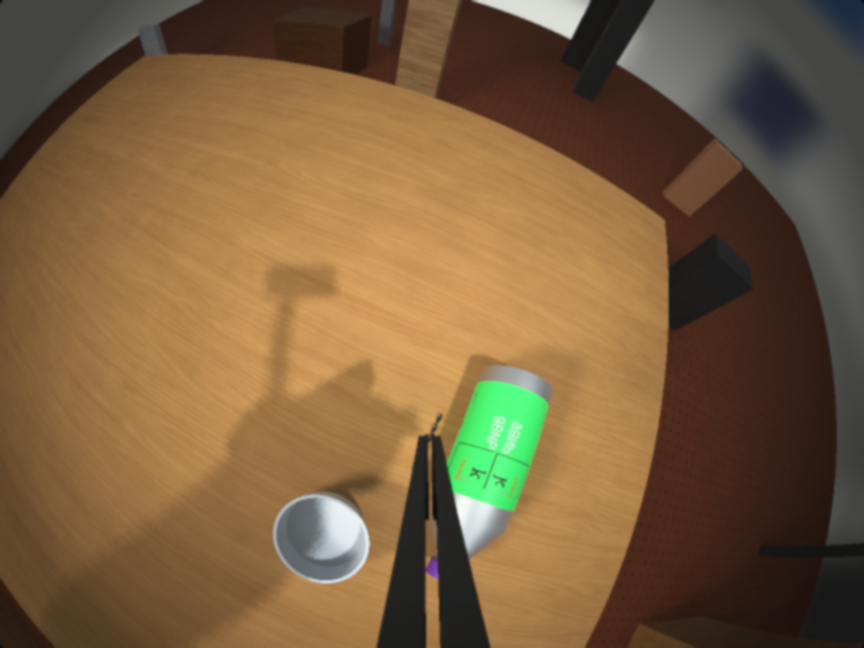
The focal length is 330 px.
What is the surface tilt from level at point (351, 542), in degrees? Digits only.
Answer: 0
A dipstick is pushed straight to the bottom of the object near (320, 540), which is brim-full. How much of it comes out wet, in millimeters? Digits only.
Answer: 31
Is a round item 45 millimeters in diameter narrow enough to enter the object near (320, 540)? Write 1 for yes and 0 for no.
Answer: 1
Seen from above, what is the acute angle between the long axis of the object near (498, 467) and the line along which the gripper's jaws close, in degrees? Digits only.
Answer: 67
